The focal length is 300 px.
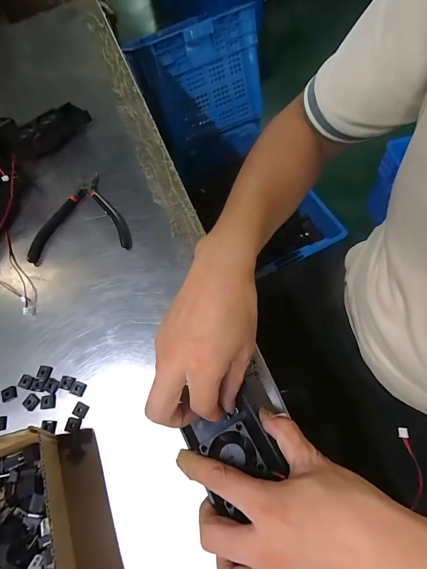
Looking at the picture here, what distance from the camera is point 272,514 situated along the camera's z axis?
7.34 inches

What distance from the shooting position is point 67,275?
37.5 centimetres

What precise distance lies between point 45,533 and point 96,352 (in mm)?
153

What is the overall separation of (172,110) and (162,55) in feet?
0.512

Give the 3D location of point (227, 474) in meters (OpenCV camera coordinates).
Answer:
(0.010, 0.134, 0.214)

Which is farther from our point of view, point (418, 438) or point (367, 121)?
point (418, 438)

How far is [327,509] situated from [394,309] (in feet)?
0.809

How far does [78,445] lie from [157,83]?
1087 millimetres

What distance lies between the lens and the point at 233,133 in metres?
1.133

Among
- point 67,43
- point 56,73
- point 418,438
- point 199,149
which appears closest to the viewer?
point 418,438

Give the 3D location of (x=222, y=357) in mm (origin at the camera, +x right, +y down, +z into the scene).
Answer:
(6, 50, 205)

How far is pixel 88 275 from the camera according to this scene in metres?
0.371

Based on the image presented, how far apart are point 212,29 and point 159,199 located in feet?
2.714

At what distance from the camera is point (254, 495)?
196 millimetres

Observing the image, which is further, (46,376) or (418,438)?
(418,438)

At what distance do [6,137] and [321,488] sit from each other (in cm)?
59.5

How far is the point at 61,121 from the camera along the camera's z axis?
49.0 centimetres

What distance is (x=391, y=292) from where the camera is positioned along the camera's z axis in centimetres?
35.2

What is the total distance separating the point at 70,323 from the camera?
0.349 metres

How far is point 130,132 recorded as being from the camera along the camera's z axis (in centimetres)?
47.8

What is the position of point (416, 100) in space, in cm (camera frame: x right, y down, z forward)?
(16.8, -15.2, 25.0)

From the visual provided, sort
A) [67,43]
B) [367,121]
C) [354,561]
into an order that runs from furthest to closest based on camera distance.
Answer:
[67,43]
[367,121]
[354,561]

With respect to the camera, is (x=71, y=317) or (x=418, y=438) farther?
(x=418, y=438)
